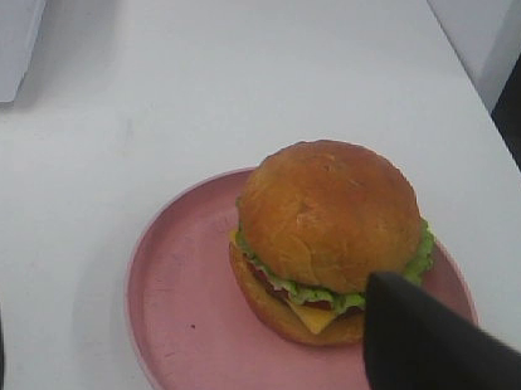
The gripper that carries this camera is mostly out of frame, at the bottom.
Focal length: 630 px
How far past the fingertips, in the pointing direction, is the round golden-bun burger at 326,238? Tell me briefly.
The round golden-bun burger at 326,238: 200 mm.
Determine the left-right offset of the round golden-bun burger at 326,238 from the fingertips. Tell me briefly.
Approximately 79 mm right.
